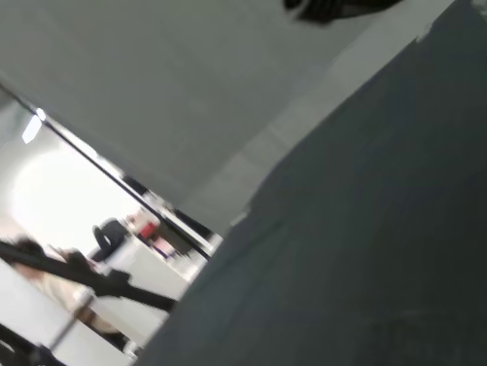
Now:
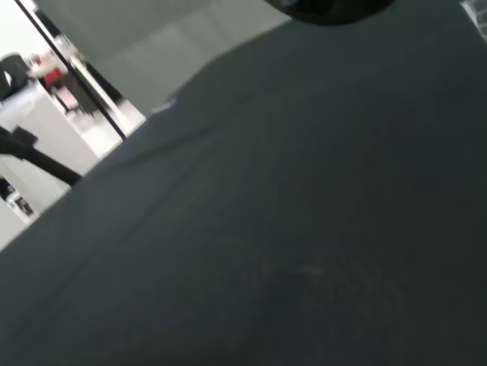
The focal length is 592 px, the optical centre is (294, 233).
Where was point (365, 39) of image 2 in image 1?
[416, 90]
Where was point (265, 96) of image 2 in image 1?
[331, 173]
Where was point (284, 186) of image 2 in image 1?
[366, 242]
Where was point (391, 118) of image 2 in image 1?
[462, 143]
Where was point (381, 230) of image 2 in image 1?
[482, 249]
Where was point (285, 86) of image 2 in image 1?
[348, 157]
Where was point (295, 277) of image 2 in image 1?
[399, 326]
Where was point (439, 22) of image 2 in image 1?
out of view
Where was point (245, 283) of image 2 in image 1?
[346, 349]
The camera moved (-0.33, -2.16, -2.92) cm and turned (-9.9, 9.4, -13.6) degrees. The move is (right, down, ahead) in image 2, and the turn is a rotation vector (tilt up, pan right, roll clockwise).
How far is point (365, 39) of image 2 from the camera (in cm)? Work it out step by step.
In image 1: (416, 90)
Lens distortion: small
Corrected for the turn = (416, 90) rotated by (9.9, -9.4, 13.6) degrees = (365, 5)
Parallax in y = 5 - 39 = -34 px
Pixels from centre = 5 - 233 = -228 px
Depth = (focal length * move down - pixels from centre * move ahead) / parallax = (592 * (-2.16) - (-228) * (-2.92)) / (-34) = (-1278.72 - 665.76) / (-34) = -1944.48 / (-34) = 57.2 cm
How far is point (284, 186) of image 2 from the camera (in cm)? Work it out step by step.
In image 1: (366, 242)
Lens distortion: small
Corrected for the turn = (366, 242) rotated by (9.9, -9.4, 13.6) degrees = (277, 145)
Parallax in y = 145 - 186 = -41 px
Pixels from centre = 145 - 233 = -88 px
Depth = (focal length * move down - pixels from centre * move ahead) / parallax = (592 * (-2.16) - (-88) * (-2.92)) / (-41) = (-1278.72 - 256.96) / (-41) = -1535.68 / (-41) = 37.5 cm
